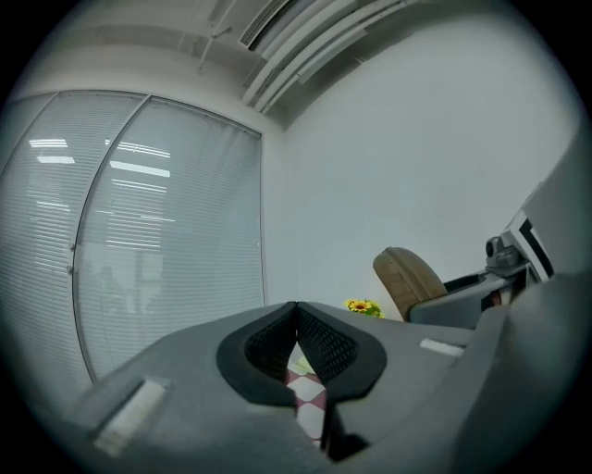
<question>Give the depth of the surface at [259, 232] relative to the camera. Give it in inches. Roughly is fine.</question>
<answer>~37 inches</answer>
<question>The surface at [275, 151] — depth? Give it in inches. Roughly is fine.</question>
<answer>~48 inches</answer>
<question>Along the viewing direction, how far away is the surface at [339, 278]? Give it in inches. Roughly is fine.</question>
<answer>~29 inches</answer>
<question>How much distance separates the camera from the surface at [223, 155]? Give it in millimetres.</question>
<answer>~863 millimetres</answer>
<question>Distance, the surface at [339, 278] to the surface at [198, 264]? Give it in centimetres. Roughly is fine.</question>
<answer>~77 centimetres</answer>
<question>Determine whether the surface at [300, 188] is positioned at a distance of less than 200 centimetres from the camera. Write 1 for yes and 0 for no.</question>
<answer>1</answer>
